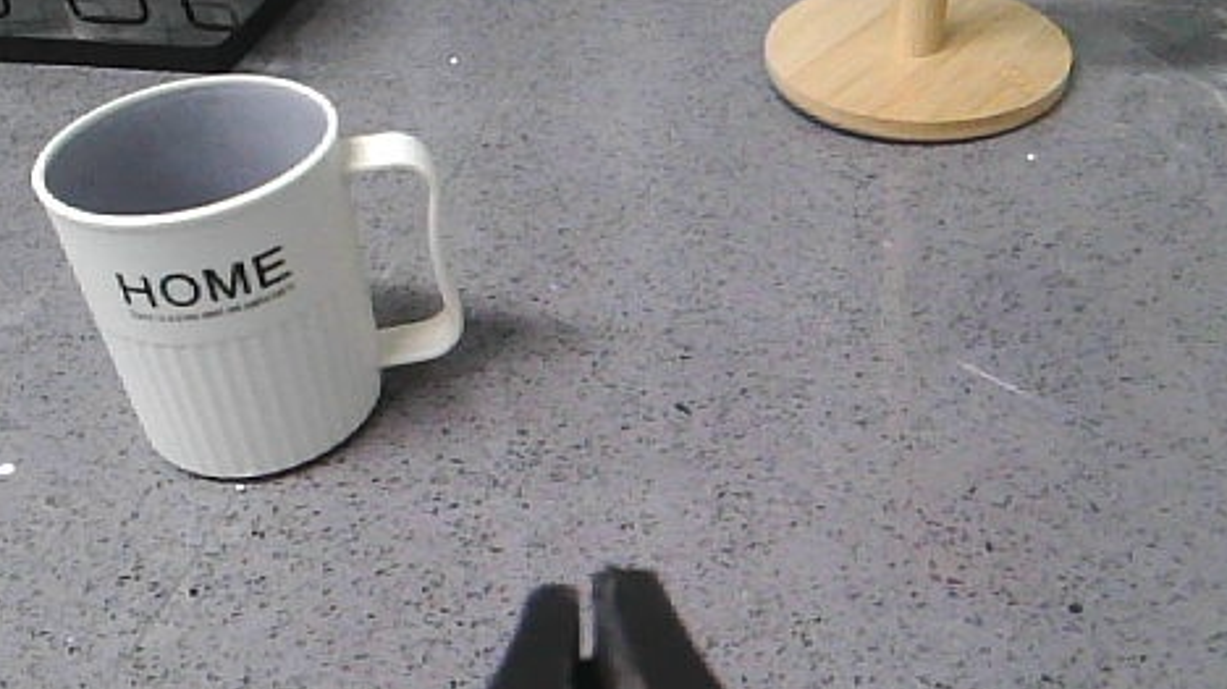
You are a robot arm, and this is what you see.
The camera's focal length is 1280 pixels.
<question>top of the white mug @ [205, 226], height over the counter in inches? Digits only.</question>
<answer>3.8</answer>
